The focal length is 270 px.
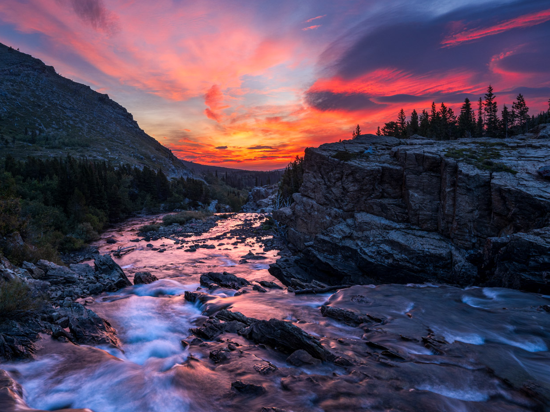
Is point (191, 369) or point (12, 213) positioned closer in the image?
point (191, 369)

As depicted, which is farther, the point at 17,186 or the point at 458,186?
the point at 17,186

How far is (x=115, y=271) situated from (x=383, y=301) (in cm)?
1898

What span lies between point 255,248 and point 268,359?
25642 mm

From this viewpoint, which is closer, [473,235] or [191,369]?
[191,369]

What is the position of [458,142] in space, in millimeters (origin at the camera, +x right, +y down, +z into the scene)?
(20445, -7334, 32134)

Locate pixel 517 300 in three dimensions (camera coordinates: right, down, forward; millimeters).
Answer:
(12252, 4713, 15432)

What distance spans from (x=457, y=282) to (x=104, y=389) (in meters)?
21.9

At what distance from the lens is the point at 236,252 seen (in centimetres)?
3365

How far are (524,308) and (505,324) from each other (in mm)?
2282

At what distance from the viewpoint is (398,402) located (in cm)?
787

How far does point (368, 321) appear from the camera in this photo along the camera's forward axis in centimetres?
1376

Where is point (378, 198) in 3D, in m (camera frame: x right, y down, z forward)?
(10.00, -0.83, 27.64)

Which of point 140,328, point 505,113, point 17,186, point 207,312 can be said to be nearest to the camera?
point 140,328

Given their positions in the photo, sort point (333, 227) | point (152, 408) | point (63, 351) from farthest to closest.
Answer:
1. point (333, 227)
2. point (63, 351)
3. point (152, 408)

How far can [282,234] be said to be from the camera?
135 feet

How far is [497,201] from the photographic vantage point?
829 inches

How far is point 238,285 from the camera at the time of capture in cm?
2045

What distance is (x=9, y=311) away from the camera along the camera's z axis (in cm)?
1005

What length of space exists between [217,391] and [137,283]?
1426cm

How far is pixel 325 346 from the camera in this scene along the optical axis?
11.0m

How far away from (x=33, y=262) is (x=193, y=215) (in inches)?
1669

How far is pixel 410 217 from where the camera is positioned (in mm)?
25289
